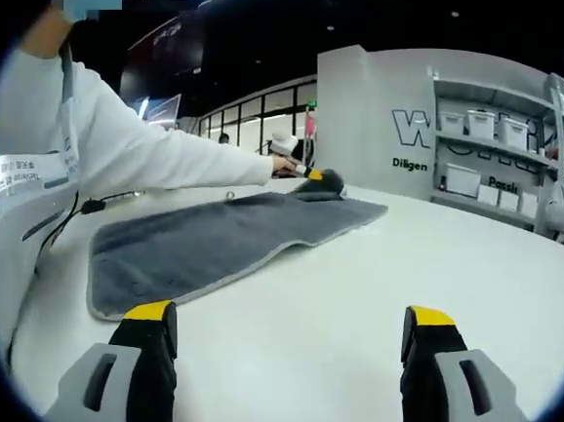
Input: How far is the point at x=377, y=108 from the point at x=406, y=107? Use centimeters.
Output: 40.5 cm
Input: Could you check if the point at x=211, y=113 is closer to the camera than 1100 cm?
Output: Yes
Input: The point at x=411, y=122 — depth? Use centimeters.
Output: 200.1 cm
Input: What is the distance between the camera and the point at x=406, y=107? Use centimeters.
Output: 199.1 cm
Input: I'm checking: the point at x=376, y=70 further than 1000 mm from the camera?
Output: Yes
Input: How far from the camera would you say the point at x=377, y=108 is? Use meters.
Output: 2.256 m
